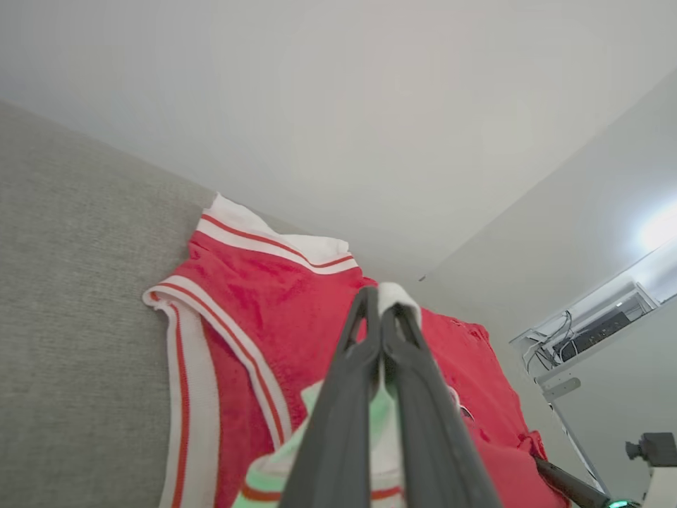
Let me know the depth of the pale wall at [353, 106]. (in metres)
Answer: ~0.450 m
